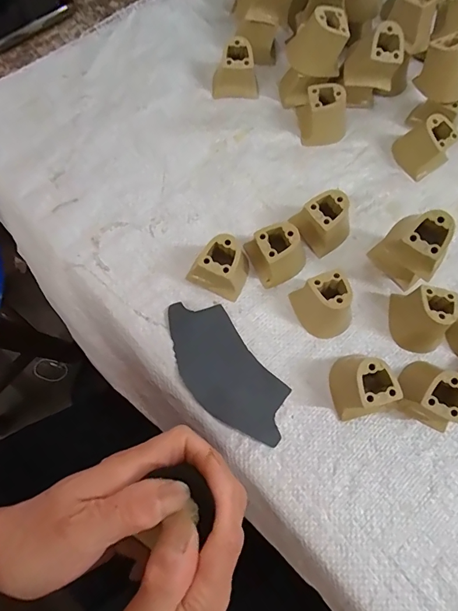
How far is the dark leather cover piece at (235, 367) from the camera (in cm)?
29.3
